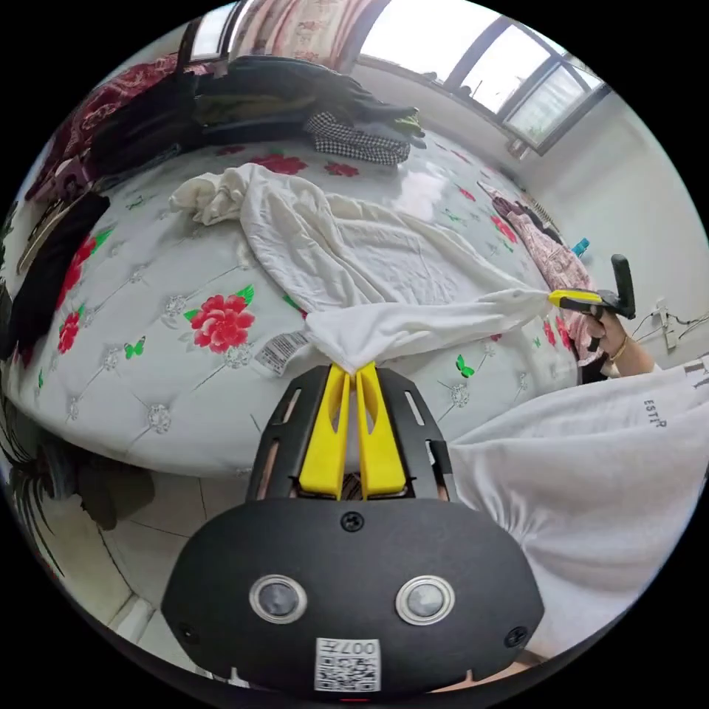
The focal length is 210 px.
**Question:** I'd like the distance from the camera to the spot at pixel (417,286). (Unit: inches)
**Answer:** Estimated at 11.7 inches.

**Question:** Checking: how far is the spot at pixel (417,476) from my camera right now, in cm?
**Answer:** Estimated at 6.3 centimeters.

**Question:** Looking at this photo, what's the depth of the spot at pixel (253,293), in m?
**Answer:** Somewhere near 0.228 meters.

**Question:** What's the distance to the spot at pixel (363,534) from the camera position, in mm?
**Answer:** 43 millimeters, roughly.

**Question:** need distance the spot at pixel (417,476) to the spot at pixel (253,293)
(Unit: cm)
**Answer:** Roughly 25.3 centimeters in a straight line.

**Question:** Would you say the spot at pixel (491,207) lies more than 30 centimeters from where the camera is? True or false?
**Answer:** True

